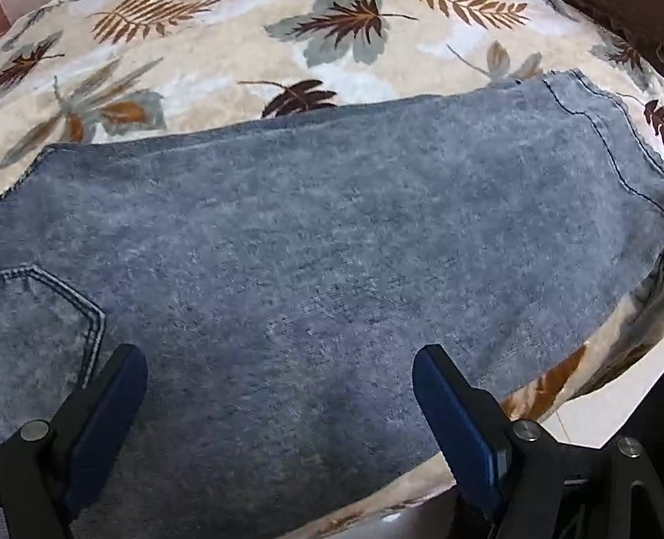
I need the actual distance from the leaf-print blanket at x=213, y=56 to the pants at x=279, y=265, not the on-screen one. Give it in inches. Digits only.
9.2
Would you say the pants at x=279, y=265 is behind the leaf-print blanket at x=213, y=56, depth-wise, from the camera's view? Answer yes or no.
No
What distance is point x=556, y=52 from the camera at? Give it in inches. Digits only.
13.4
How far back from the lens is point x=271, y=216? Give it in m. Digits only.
0.205
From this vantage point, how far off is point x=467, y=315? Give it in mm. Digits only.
186
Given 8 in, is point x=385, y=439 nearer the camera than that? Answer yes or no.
Yes
